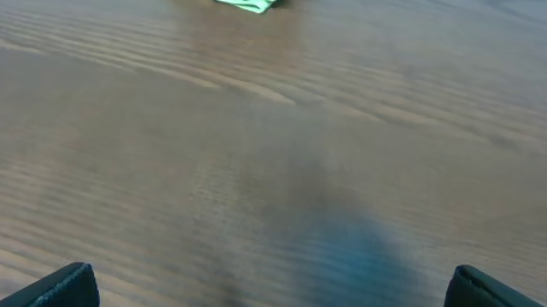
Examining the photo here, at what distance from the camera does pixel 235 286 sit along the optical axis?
0.21 meters

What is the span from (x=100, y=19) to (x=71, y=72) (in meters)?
0.08

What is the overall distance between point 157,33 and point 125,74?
0.07 meters

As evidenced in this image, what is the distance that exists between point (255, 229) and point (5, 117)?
20.5 centimetres

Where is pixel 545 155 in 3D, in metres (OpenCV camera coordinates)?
(0.216, 0.002, 0.304)

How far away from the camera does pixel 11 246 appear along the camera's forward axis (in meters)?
0.22

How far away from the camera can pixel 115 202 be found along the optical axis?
241 millimetres

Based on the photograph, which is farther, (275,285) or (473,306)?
(275,285)

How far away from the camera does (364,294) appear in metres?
0.22

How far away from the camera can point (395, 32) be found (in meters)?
0.40

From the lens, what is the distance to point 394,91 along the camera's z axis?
337 mm

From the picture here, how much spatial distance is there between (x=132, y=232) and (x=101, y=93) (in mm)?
130

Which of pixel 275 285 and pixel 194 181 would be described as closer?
pixel 275 285

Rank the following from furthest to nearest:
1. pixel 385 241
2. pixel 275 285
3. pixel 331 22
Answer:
1. pixel 331 22
2. pixel 385 241
3. pixel 275 285

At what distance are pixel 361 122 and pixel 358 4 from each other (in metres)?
0.19

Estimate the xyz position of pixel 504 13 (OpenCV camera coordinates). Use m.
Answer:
(0.272, -0.165, 0.448)

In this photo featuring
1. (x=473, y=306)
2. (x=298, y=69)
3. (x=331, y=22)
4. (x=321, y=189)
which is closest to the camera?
(x=473, y=306)

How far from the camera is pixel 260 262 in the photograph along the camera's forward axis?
22.5cm

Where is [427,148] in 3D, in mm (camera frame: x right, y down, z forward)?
(119, -4, 297)

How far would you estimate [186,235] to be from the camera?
23.2 cm

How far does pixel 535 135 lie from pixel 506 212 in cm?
9.5

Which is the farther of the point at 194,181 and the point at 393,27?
the point at 393,27

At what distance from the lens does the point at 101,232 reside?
22.8 centimetres
